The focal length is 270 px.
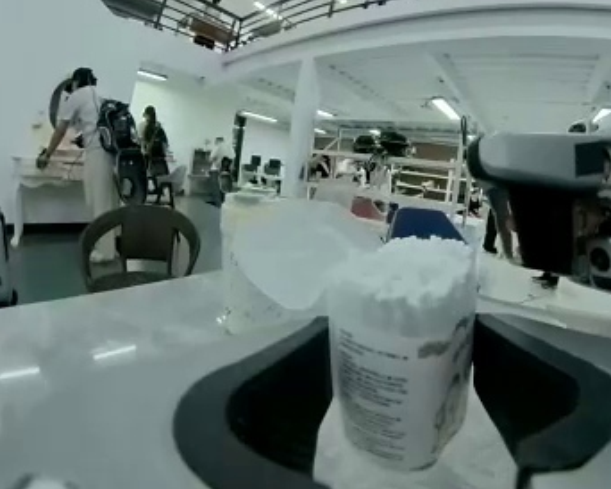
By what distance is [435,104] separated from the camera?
3503mm

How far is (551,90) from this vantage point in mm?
2285

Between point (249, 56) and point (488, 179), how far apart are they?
15.891ft

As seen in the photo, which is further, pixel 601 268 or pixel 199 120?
pixel 199 120

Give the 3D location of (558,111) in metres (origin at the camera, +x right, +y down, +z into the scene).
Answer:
(4.140, -2.156, 2.823)

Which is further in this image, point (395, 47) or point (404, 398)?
point (395, 47)

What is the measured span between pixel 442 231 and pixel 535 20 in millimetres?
2120

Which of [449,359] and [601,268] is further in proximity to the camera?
[601,268]

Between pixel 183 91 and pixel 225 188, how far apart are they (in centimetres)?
209.4

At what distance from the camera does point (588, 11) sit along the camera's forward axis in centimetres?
82.2

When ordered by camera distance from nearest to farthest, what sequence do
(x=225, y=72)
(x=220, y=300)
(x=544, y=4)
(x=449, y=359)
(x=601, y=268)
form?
(x=449, y=359), (x=601, y=268), (x=220, y=300), (x=544, y=4), (x=225, y=72)

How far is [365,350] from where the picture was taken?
0.068 meters

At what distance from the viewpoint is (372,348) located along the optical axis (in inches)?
2.60

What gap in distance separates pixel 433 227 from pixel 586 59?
9.471 feet

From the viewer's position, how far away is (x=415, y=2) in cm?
183.2

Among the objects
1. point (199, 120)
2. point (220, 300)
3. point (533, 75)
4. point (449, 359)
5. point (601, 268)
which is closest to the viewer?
point (449, 359)

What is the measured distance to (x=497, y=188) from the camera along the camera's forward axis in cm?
13.7

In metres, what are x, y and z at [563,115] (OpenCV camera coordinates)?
(4.342, -2.142, 2.862)

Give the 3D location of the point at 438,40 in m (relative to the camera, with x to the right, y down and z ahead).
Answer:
(1.126, -1.907, 1.835)

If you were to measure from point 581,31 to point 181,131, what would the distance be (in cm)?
629.7

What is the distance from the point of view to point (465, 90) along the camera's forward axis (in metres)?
3.145

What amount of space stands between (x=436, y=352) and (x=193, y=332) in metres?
0.378

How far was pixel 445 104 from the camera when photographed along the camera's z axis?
3.362m
